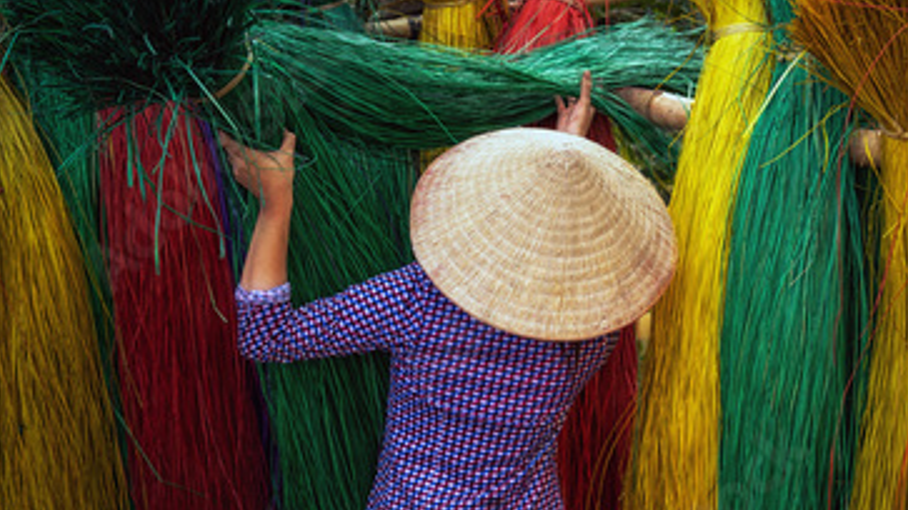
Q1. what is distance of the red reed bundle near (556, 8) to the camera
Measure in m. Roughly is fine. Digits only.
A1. 2.55

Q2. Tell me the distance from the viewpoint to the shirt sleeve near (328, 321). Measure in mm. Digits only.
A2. 2078

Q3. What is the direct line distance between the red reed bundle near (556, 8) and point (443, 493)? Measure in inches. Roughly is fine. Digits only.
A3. 38

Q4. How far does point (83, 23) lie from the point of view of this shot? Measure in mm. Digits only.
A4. 1832

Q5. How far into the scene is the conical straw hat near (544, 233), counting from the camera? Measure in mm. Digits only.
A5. 1972

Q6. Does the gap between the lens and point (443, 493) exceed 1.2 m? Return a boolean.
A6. true

